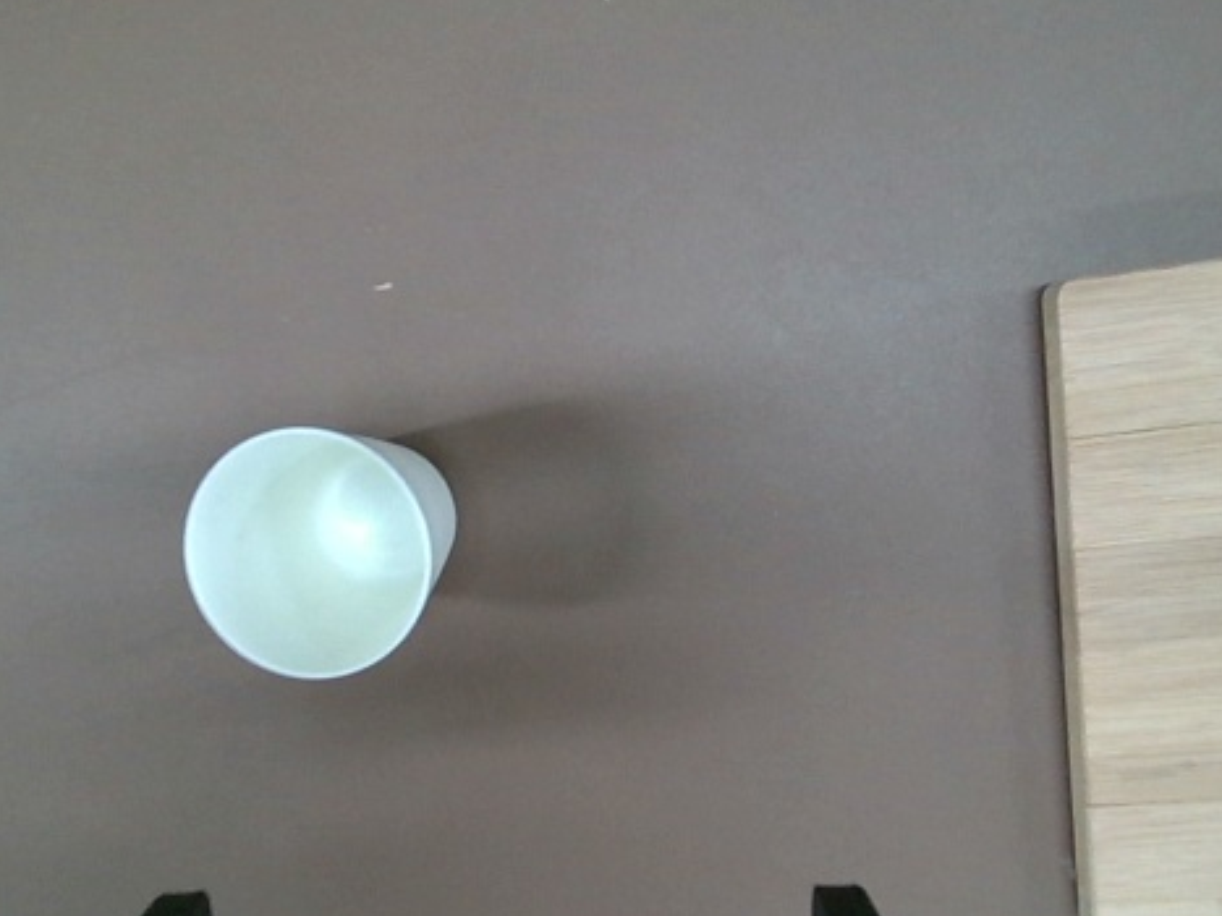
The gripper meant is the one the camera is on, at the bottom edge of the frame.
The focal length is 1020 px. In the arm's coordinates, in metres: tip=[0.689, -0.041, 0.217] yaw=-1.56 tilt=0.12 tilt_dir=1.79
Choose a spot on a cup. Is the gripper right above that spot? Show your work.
Cup: at (320, 532)
Spot straight below the gripper: (615, 612)
Gap right in the image ≈ -0.110 m
Gap up in the image ≈ 0.031 m
Image right, in the arm's axes = (cos(yaw), sin(yaw)) = (cos(-1.56), sin(-1.56)) = (0.011, -1.000)
Image up, in the arm's axes = (-sin(yaw), cos(yaw)) = (1.000, 0.011)
Move = gap right * image right + gap up * image up = -0.110 * (0.011, -1.000) + 0.031 * (1.000, 0.011) = (0.030, 0.110) m
New position = tip + move = (0.689, -0.041) + (0.030, 0.110) = (0.719, 0.069) m
Distance to move = sqrt(0.030^2 + 0.110^2) = 0.114 m
Lined up (within 0.02 m)? 0.114 >= 0.02, so no
